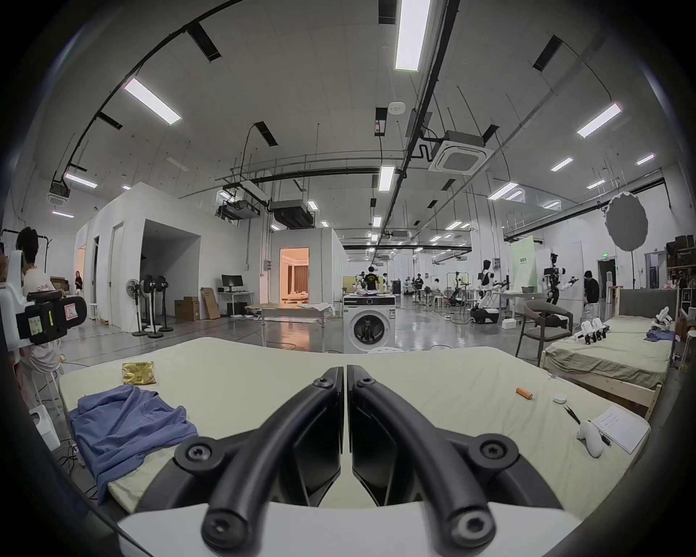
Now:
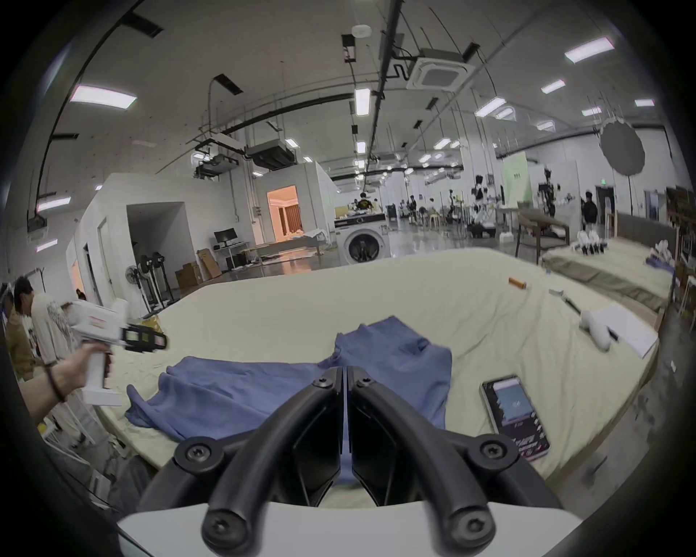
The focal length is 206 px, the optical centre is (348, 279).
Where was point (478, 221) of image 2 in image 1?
[482, 306]
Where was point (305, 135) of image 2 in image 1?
[326, 200]
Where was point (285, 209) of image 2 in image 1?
[294, 268]
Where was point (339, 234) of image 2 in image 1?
[347, 311]
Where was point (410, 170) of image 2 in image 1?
[420, 248]
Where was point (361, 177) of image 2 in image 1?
[372, 250]
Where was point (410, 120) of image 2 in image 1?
[426, 199]
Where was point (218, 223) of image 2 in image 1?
[227, 266]
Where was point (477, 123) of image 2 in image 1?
[488, 206]
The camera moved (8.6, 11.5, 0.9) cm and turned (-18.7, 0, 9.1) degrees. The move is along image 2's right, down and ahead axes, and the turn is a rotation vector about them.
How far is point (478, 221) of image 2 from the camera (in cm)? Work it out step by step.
In image 1: (482, 306)
Lens distortion: too large to triangulate
Estimated depth ~ 429.5 cm
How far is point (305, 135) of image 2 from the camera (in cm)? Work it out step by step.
In image 1: (326, 200)
Lens distortion: too large to triangulate
Estimated depth ~ 747.2 cm
